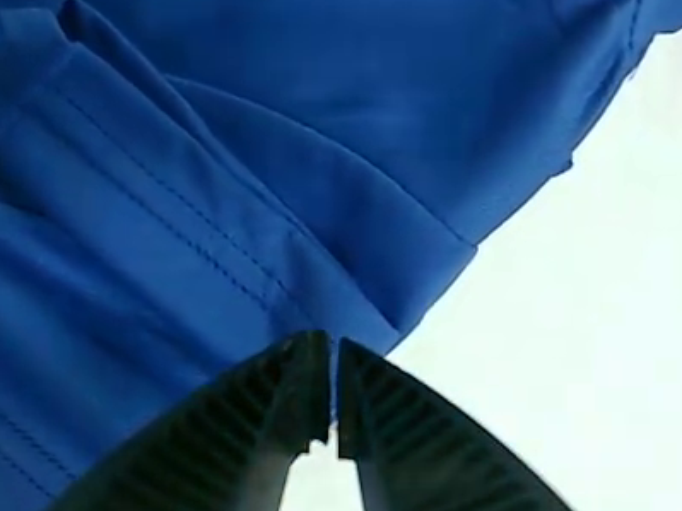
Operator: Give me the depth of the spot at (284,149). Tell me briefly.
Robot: About 17.2 cm.
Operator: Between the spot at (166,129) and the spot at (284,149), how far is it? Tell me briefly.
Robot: About 2.6 cm, straight-line.
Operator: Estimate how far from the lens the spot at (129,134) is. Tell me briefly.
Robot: Maybe 17.0 cm.
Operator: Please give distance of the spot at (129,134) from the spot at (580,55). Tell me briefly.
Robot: 10.1 cm or so.
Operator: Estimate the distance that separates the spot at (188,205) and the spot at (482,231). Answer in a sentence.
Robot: I get 6.8 cm.
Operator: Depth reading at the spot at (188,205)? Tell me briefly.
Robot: Estimated at 17.3 cm.
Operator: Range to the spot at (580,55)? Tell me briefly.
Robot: Looks like 16.8 cm.
